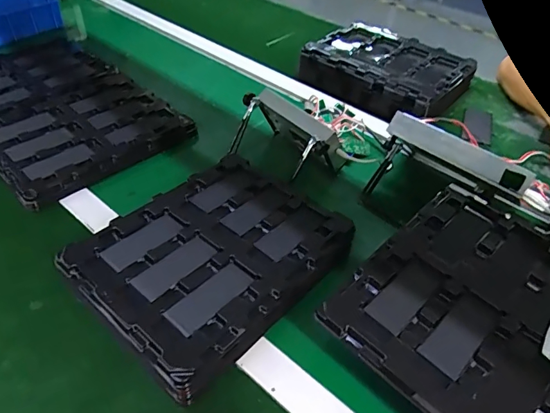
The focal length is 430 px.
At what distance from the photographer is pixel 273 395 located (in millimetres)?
415

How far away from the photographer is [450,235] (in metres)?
0.49

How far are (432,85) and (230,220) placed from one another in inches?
18.13

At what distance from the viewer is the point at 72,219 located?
55.4 centimetres

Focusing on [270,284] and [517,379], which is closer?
[517,379]

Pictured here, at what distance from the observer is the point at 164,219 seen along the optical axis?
524 millimetres

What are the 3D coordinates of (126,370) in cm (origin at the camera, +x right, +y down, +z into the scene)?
(-14.3, 15.8, 41.6)

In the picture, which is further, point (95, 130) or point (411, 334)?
point (95, 130)

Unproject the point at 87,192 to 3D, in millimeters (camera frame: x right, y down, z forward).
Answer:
(-262, -19, 602)

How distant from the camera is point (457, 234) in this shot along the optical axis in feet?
1.61

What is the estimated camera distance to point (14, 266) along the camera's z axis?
496 mm

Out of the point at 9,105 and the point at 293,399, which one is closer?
the point at 293,399

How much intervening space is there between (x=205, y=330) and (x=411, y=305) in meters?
0.20

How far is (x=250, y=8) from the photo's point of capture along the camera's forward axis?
108.4cm

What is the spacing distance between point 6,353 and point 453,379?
41.9 centimetres

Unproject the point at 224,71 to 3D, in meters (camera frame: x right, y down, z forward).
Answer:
(-0.102, -0.271, 0.870)

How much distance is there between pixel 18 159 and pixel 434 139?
0.58 meters

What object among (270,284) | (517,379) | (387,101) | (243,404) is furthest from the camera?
(387,101)

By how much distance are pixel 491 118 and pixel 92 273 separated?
2.351 feet

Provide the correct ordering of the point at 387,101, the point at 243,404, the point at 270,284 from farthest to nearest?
the point at 387,101 > the point at 270,284 > the point at 243,404

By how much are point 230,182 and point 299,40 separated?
1.893ft

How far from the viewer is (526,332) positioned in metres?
0.40

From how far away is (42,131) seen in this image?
2.183ft
